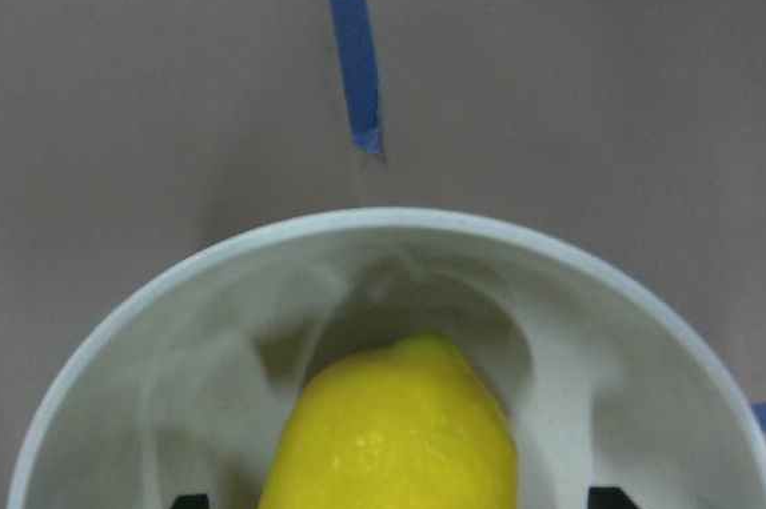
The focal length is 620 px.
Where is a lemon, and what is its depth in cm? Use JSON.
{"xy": [389, 500], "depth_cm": 12.6}
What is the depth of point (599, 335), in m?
0.152
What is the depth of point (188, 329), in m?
0.144
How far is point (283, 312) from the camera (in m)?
0.172
